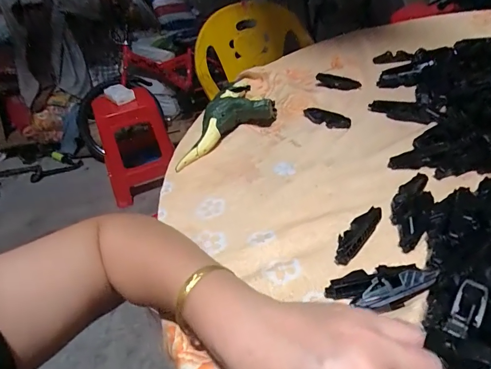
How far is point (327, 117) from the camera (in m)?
0.553
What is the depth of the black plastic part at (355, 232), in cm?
36.0
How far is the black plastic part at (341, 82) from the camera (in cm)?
67.9
